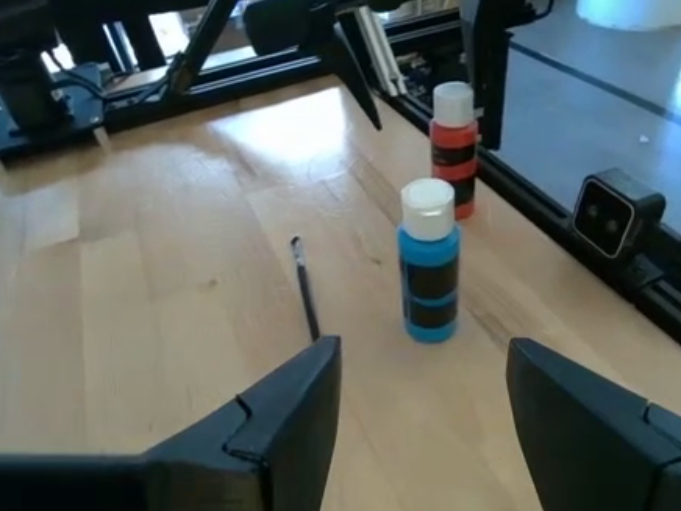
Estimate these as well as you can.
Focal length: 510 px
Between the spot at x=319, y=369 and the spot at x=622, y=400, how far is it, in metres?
0.048
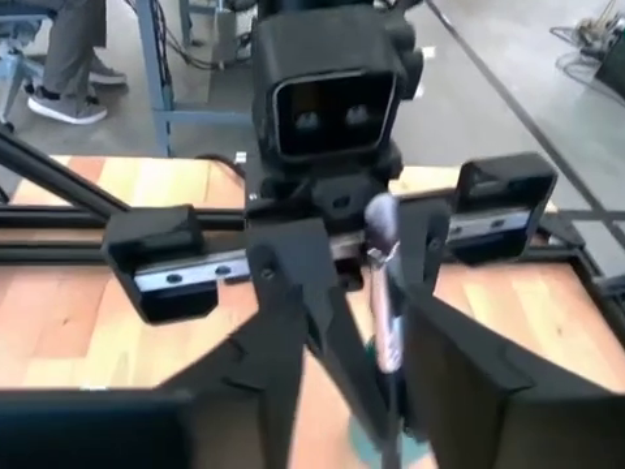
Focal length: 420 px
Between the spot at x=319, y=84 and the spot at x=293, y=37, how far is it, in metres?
0.019
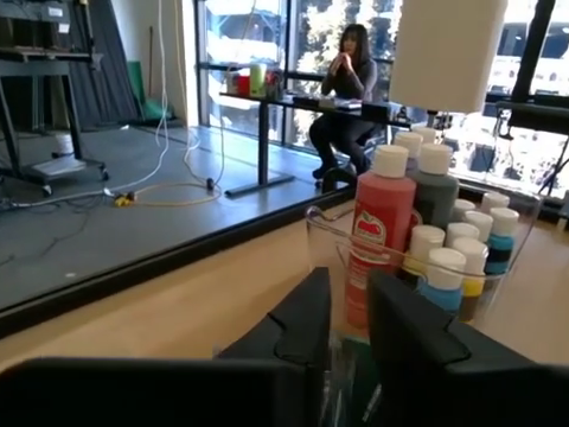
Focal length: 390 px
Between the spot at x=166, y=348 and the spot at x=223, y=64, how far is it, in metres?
4.920
